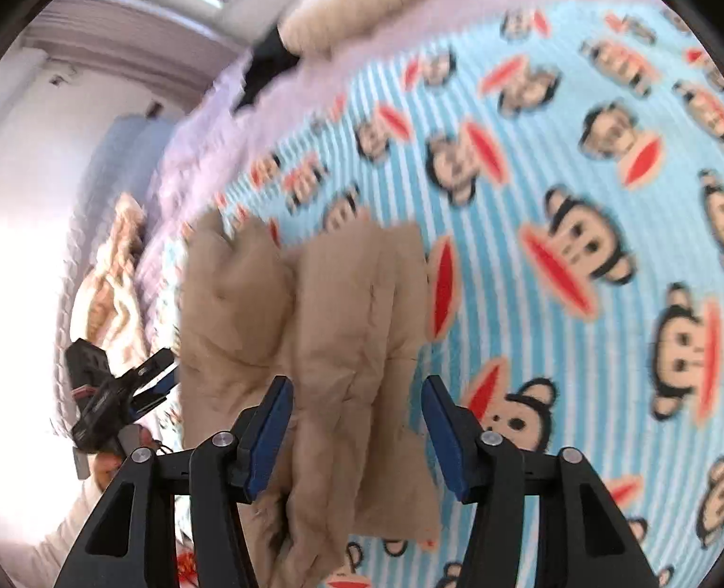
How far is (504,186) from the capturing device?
0.608ft

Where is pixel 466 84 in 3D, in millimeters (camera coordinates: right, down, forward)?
(107, -213, 224)

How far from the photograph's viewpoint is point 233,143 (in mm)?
631

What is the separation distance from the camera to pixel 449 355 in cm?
18.2

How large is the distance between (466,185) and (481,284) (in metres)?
0.08

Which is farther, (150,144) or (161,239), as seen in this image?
(150,144)

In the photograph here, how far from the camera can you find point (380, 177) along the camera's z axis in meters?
0.26

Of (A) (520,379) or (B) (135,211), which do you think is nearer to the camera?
(A) (520,379)

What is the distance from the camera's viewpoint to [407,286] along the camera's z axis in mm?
190

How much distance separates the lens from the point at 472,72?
8.75 inches

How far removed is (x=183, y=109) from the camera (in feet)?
4.85

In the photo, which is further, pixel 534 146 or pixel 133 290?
pixel 133 290

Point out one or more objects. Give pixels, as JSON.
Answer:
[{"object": "garment", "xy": [334, 346]}]

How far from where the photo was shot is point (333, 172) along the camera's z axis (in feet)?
1.00

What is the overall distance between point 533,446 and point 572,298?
9.3cm

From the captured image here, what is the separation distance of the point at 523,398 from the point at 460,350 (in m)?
0.05

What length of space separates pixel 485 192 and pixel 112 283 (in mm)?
1021

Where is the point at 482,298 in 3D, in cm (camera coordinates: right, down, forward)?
(7.9, 0.2, 17.8)
